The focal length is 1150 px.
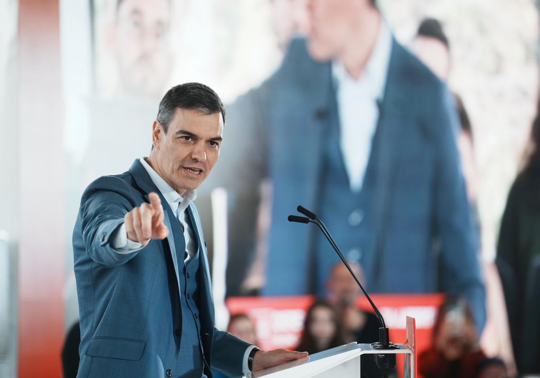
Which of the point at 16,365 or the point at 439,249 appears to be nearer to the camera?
the point at 16,365

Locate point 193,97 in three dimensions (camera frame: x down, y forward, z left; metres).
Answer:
(-0.24, 3.01, 0.20)

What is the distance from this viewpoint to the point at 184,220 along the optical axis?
3340mm

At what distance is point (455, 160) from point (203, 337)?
19.4ft

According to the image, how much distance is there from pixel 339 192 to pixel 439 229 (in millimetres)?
902

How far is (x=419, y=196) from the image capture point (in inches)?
338

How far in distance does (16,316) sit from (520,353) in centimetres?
403

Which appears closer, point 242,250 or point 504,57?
point 242,250

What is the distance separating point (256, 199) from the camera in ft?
25.9

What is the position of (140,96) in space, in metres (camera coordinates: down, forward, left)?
(-0.61, 7.55, 0.85)

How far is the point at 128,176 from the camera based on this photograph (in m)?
2.98

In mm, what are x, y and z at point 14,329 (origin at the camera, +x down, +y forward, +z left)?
(848, 6926, 1540)

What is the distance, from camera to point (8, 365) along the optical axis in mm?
6926

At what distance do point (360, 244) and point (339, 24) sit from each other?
5.29 feet

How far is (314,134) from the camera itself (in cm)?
820

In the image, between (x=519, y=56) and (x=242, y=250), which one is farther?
(x=519, y=56)

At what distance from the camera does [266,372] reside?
284cm

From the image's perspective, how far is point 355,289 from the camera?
802cm

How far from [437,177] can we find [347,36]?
1.27m

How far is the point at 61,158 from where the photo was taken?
7.14 metres

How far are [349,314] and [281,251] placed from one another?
657mm
